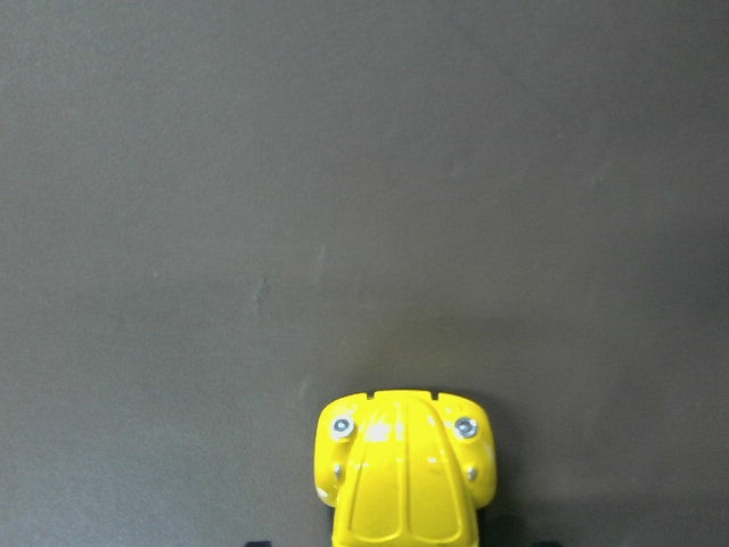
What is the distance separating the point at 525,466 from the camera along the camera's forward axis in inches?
6.11

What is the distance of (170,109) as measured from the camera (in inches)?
5.34

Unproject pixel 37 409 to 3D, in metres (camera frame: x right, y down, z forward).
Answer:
(-0.100, 0.041, 0.162)

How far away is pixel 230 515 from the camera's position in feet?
0.547

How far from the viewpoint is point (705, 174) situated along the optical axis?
0.131m

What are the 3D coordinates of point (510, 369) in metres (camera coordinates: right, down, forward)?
(0.041, 0.026, 0.148)

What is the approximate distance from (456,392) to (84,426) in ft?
0.371

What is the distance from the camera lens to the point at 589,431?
0.496 ft

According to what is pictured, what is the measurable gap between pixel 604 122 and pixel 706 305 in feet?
0.185

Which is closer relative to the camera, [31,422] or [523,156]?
[523,156]

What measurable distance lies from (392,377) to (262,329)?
0.129 ft

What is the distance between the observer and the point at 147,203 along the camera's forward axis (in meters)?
0.142

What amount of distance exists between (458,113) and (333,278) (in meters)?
0.053

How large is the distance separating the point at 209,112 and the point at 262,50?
21mm

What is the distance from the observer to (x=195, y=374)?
6.09 inches

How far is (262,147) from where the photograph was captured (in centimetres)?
13.6

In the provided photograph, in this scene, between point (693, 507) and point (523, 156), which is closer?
point (523, 156)

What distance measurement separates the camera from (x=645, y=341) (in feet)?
0.469

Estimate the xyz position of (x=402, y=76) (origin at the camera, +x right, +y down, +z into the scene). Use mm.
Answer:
(9, -49, 130)

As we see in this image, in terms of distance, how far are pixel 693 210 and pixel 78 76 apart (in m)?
0.160

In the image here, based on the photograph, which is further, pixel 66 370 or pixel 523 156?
pixel 66 370
